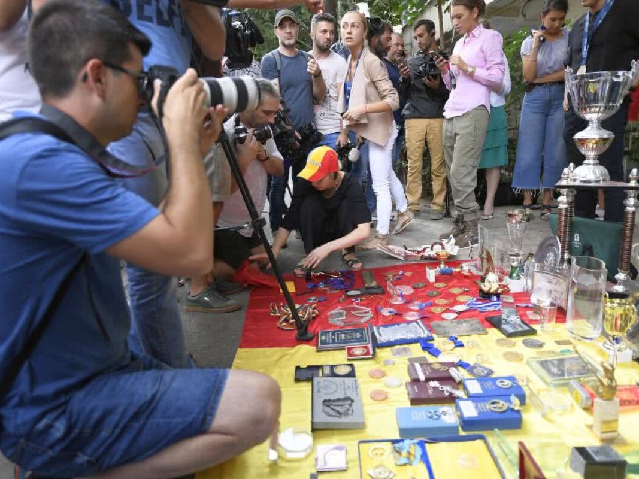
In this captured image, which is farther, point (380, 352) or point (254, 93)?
point (380, 352)

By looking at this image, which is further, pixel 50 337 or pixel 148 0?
pixel 148 0

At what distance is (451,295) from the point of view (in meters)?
2.76

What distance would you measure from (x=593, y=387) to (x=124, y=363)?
1515 mm

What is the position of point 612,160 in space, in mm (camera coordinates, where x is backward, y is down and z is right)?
(-2910, -477, 1760)

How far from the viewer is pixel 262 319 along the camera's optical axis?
104 inches

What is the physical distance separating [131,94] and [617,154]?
2.82 metres

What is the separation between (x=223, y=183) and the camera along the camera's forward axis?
9.96ft

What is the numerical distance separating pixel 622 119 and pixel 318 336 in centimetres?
223

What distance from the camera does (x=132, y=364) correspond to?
4.41ft

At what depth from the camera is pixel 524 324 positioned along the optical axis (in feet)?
7.35

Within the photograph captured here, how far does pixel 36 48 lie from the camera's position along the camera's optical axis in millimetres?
1080

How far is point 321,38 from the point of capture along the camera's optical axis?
12.9ft

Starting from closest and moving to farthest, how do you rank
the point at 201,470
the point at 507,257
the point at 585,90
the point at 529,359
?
the point at 201,470 → the point at 529,359 → the point at 585,90 → the point at 507,257

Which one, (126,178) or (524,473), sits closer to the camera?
(524,473)

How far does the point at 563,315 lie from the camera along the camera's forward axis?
2.38 m

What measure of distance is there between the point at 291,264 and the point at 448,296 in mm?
1280

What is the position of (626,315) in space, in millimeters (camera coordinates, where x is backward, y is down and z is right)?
(-1826, 288, 1156)

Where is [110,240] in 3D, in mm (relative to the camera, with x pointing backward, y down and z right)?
(-1037, 3, -443)

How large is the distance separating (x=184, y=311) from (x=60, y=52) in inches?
80.5

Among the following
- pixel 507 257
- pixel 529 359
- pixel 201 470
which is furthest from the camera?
pixel 507 257

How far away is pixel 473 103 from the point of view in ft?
12.7

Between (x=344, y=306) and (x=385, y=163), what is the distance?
4.95ft
